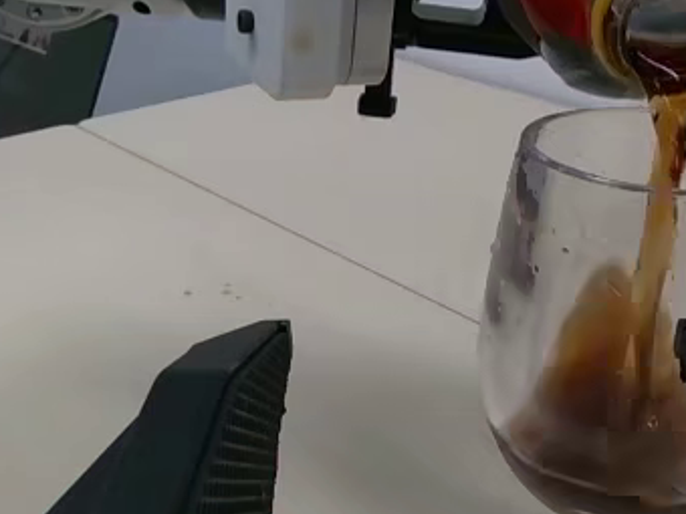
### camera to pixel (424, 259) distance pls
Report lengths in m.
Its depth is about 0.48 metres.

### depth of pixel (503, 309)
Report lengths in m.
Roughly 0.17 metres.

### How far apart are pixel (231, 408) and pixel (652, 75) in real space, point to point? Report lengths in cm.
~12 centimetres

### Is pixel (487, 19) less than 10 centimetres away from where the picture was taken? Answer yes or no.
no

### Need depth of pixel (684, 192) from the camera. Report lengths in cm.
Roughly 14 centimetres.

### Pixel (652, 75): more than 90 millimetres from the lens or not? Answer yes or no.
yes

